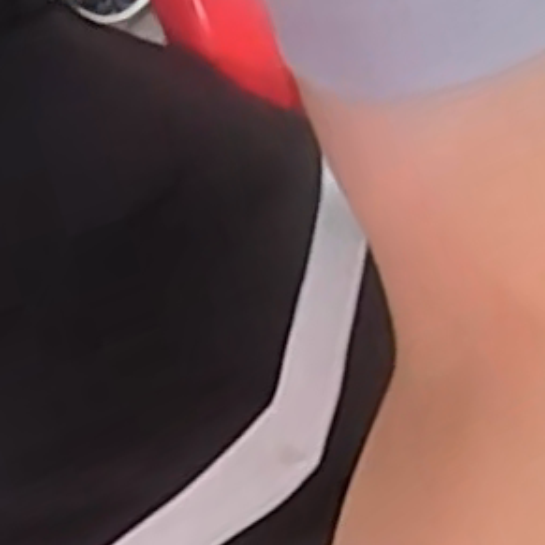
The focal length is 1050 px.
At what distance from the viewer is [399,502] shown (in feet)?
0.802

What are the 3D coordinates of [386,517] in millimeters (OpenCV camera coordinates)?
(27, 56, 249)

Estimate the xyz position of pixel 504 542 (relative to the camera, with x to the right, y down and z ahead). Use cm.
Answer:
(4.7, 5.5, 21.7)

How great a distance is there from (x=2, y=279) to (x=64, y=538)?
0.287 ft

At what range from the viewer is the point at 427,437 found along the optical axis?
239mm

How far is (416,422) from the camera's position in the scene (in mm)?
247

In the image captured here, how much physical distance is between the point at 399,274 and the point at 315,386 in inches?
3.10

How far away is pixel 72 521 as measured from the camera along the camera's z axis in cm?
37.2

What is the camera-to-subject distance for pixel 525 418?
22.0 centimetres

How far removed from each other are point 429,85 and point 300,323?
0.442ft

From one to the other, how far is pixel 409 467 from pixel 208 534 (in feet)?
0.330

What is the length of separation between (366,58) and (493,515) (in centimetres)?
9.7

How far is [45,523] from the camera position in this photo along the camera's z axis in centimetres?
37.2

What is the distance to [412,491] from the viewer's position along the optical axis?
0.788 feet

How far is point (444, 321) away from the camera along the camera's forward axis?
0.233 m

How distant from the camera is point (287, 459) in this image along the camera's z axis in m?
0.313

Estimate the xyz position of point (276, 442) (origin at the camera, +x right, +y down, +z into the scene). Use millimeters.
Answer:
(2, 48, 315)
